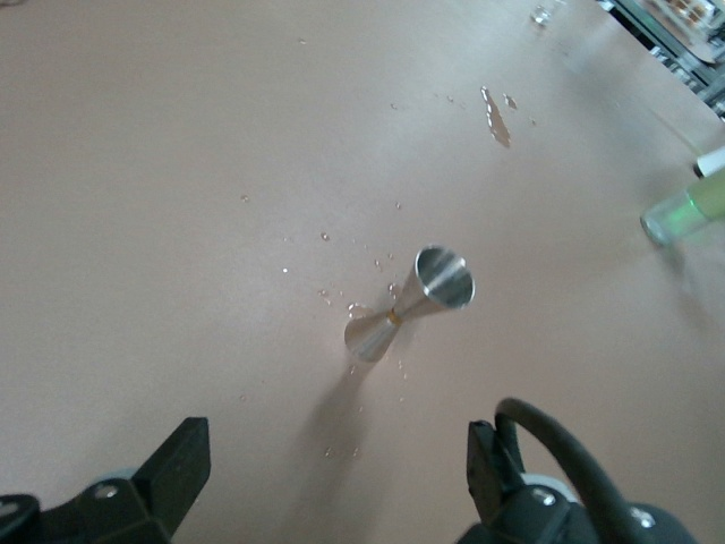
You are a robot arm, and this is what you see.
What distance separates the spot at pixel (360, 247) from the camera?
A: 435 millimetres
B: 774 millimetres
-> A
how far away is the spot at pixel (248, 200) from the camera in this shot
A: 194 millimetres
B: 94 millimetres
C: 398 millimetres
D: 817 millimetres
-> C
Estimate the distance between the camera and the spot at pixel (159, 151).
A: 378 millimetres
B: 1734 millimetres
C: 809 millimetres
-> A
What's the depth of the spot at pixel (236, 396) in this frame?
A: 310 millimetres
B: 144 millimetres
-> A
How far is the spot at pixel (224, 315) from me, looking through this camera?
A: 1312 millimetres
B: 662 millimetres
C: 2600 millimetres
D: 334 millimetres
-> D
